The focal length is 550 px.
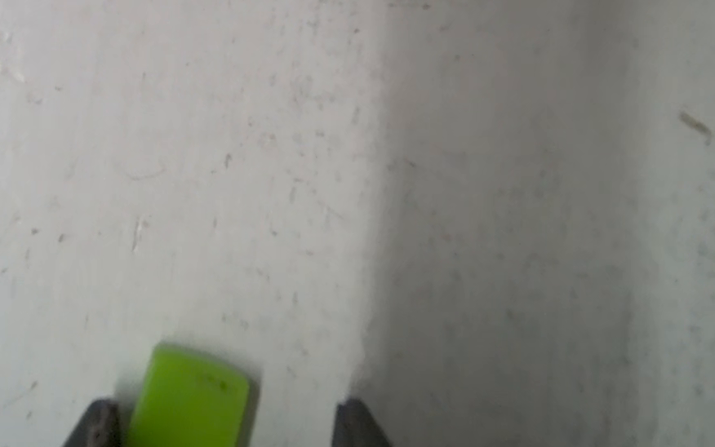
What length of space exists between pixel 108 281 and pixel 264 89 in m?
0.05

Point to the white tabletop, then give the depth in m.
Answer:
[44,15], 0.092 m

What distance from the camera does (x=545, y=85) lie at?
0.426 ft

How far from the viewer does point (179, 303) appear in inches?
4.04

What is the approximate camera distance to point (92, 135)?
9.6cm

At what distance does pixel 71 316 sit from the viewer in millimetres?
96

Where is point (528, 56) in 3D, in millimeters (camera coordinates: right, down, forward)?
(36, -35, 129)

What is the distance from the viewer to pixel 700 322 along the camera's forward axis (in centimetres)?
14.2

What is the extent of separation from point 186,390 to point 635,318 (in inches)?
3.70

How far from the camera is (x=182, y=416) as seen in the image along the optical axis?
9.8 cm

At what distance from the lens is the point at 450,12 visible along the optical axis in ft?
0.40

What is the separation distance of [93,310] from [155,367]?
0.049 feet

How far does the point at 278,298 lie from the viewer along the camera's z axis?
0.358ft

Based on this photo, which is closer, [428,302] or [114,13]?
[114,13]

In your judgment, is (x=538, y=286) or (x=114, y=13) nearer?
(x=114, y=13)

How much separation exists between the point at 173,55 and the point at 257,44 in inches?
0.68

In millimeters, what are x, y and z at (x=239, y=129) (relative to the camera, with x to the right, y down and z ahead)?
(-23, -17, 106)

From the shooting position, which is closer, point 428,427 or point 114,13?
point 114,13
